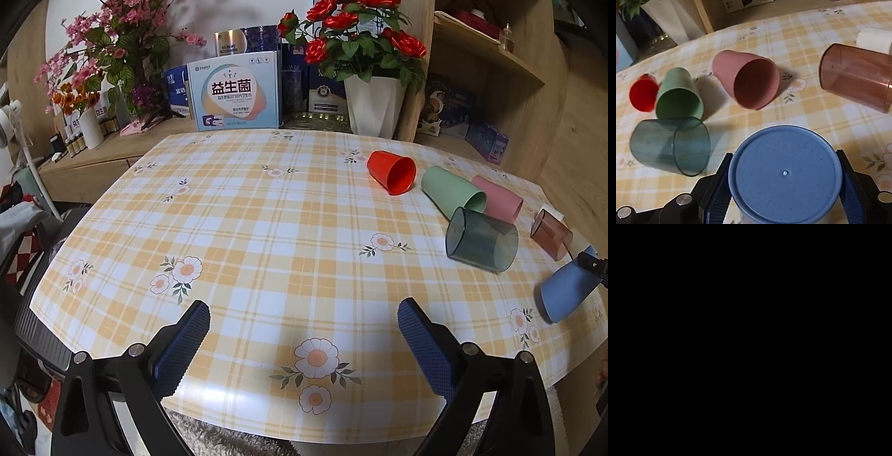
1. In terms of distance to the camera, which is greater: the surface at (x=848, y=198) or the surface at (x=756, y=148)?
the surface at (x=756, y=148)
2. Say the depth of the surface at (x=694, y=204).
approx. 0.08m
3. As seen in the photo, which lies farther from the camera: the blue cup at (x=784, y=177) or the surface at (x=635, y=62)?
the surface at (x=635, y=62)
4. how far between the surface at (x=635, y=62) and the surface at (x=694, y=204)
approx. 0.77m
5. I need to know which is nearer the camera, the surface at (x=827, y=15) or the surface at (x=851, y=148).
the surface at (x=851, y=148)
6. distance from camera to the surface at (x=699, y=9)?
approx. 0.48m
